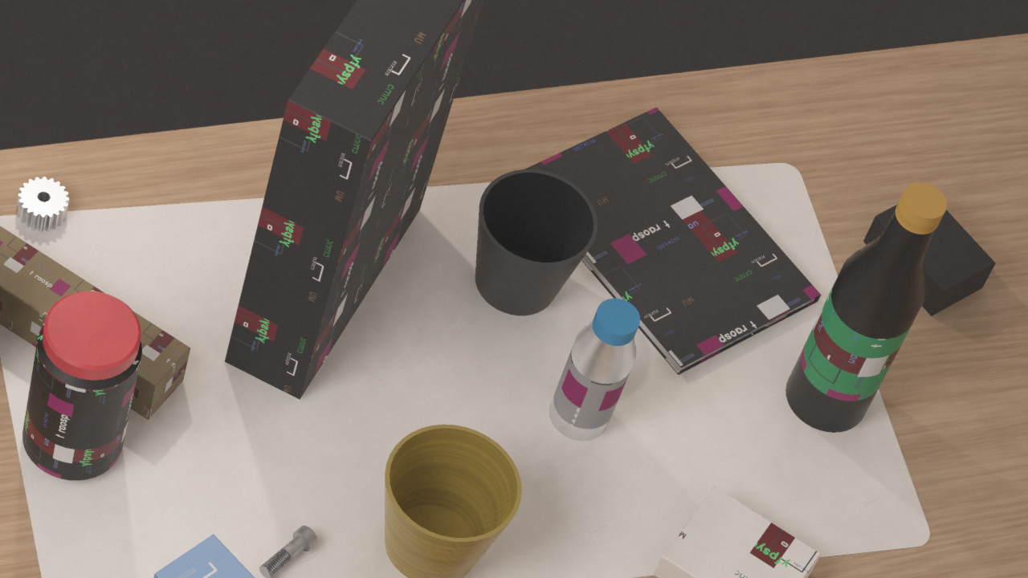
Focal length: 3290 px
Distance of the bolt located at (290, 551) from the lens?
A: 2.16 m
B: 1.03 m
A
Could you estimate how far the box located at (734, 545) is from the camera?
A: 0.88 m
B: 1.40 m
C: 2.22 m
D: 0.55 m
C
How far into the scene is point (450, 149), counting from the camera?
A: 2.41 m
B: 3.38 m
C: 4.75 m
A
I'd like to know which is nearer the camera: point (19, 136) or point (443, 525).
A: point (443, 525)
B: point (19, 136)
A
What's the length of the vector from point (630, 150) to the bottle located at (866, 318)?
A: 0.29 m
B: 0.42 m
A
